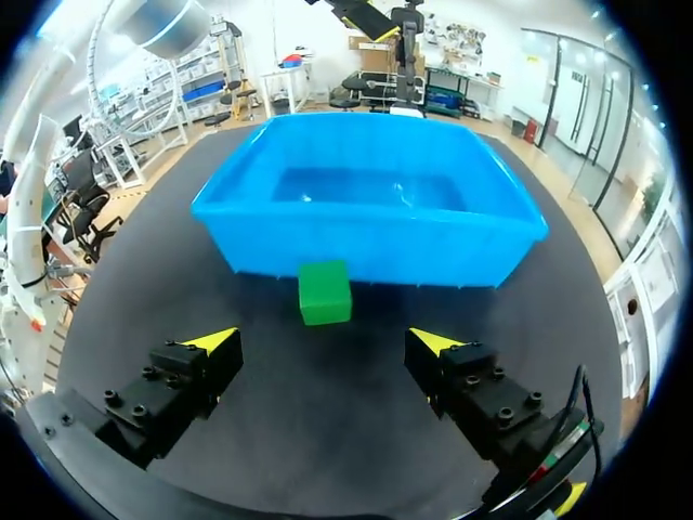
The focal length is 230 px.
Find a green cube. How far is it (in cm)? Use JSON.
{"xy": [323, 290], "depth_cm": 13.1}
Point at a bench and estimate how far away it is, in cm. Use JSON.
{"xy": [326, 434], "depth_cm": 9.8}
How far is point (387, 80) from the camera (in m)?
2.28
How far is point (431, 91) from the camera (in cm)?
233.5
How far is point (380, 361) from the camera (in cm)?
12.5
